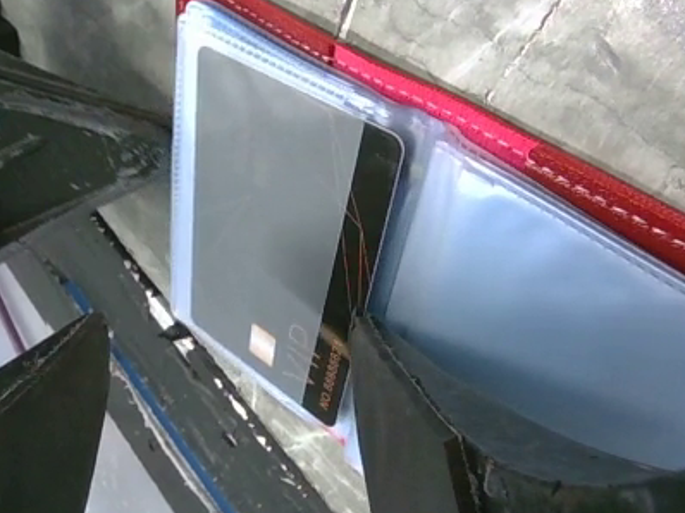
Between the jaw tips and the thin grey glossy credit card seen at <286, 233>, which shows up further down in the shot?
The jaw tips are further down in the shot.
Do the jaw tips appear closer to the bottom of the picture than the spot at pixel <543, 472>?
No.
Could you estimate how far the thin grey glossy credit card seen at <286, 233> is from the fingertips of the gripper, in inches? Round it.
My estimate: 1 inch.
